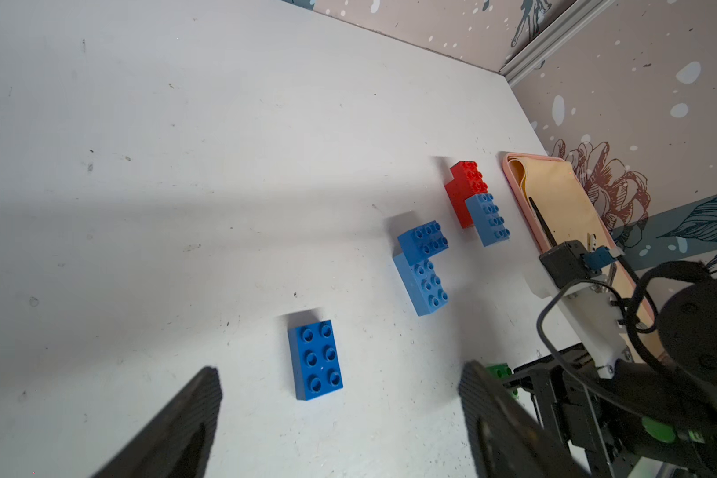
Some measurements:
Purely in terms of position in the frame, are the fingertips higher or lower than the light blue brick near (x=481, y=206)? lower
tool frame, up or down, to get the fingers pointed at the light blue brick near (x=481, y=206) down
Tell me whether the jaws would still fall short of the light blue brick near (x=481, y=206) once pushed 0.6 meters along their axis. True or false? false
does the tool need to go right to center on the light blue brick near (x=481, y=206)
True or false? true
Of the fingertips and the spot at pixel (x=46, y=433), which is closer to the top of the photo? the fingertips
